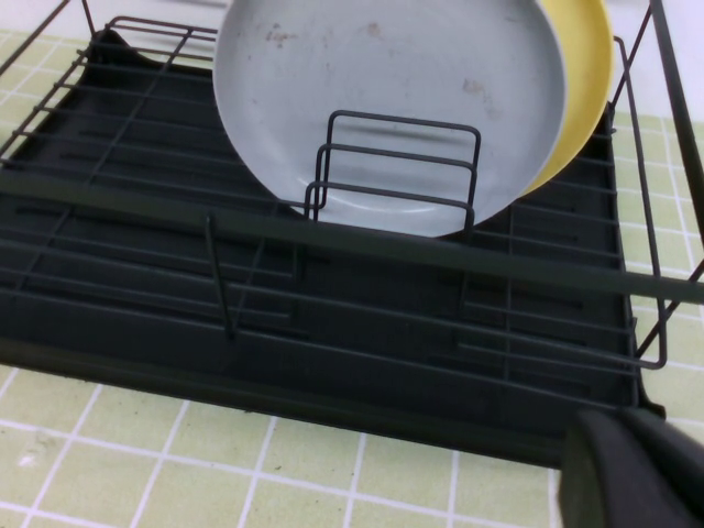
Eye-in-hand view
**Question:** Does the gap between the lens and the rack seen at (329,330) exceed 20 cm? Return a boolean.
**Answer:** true

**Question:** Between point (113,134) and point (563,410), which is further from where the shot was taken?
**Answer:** point (113,134)

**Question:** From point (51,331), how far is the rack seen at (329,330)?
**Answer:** 14.8 cm

